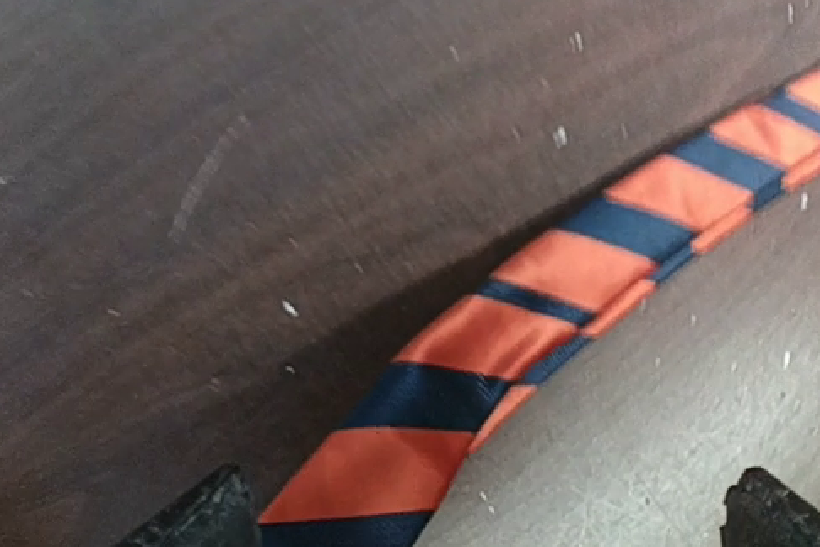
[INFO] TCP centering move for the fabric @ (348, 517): 45 millimetres left / 66 millimetres down
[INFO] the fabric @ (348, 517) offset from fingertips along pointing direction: 42 millimetres
